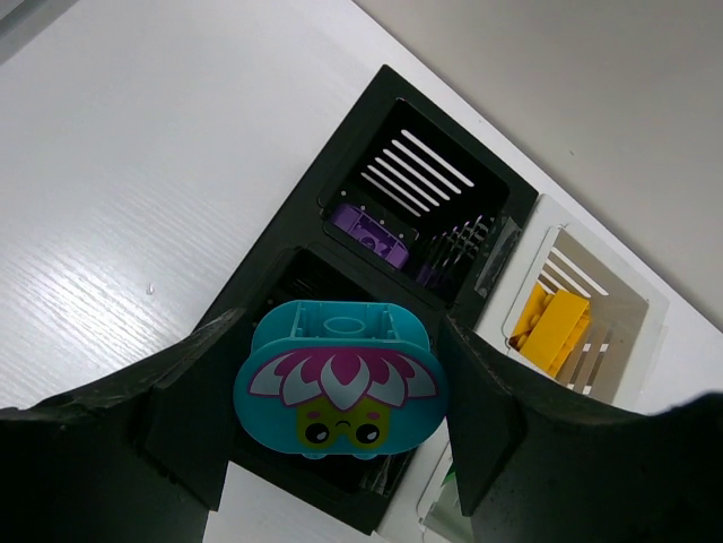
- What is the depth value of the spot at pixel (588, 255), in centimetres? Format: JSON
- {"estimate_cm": 24.8}
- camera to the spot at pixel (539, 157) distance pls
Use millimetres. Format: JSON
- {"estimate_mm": 404}
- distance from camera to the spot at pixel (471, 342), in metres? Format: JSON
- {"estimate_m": 0.115}
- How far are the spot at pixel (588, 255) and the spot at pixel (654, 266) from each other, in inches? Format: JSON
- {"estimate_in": 9.9}
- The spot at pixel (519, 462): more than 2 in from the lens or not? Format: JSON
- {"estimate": true}
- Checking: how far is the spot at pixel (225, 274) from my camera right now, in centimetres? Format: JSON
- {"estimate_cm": 30.1}
